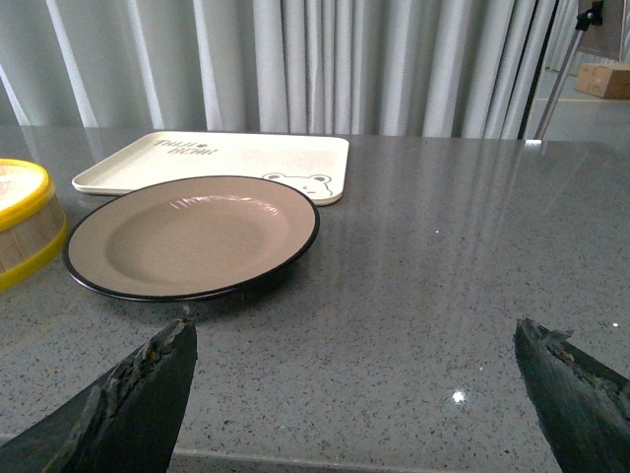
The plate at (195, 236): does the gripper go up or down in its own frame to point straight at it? You'd move down.
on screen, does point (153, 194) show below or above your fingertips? Point (153, 194) appears above the fingertips in the image.
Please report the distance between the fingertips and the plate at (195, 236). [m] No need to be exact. Close to 0.32m.
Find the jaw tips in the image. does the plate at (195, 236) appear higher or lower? In the image, the plate at (195, 236) appears higher than the jaw tips.
